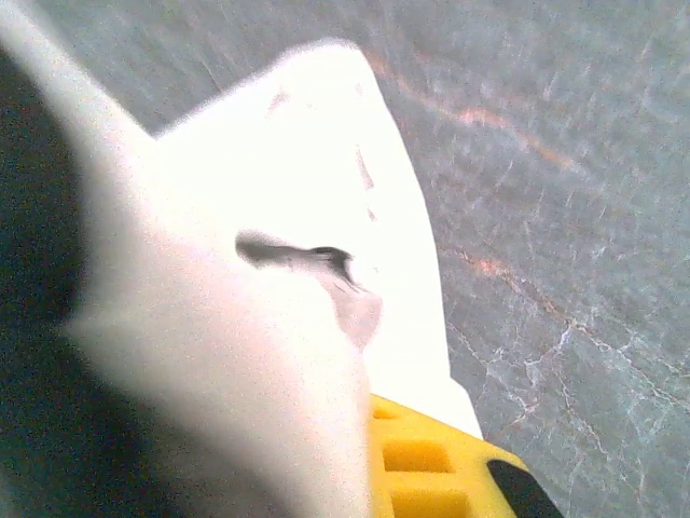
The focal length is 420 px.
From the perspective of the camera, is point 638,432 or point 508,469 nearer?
point 508,469

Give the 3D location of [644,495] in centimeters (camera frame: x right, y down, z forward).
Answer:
(16.1, 13.1, 22.8)

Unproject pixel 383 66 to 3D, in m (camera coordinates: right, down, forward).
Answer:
(0.025, -0.137, 0.305)

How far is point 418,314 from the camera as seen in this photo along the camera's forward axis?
0.807 ft

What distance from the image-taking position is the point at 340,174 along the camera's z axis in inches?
10.54

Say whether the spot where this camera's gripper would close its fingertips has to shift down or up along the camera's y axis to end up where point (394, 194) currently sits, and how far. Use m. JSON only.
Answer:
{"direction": "up", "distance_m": 0.074}

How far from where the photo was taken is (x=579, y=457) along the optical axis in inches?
9.10

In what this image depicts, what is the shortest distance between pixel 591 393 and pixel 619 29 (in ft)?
0.970

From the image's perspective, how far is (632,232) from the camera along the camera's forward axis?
11.09 inches

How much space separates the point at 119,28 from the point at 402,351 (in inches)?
11.45

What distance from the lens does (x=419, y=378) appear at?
0.234 metres

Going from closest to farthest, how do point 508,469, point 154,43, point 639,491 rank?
point 508,469 → point 639,491 → point 154,43

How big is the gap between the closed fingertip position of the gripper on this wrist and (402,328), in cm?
15.1

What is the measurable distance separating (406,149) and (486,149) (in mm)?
57

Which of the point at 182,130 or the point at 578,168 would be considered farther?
the point at 578,168

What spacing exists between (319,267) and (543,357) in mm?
142

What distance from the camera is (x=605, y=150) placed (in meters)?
0.302

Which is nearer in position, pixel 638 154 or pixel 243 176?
pixel 243 176

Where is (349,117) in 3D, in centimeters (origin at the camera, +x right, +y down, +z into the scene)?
(0.0, -9.4, 28.5)

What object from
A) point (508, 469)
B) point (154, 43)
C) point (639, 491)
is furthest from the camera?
point (154, 43)

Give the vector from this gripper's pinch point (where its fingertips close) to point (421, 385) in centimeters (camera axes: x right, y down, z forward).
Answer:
(3.9, 3.7, 13.9)

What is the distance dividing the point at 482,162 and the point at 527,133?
45 mm

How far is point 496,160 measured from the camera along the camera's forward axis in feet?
0.947

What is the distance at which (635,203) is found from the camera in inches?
11.40

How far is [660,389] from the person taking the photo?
24.8cm

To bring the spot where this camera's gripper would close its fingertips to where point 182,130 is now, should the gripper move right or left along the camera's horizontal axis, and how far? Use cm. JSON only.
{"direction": "left", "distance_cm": 10.7}

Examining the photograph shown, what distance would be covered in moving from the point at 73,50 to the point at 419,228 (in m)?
0.261
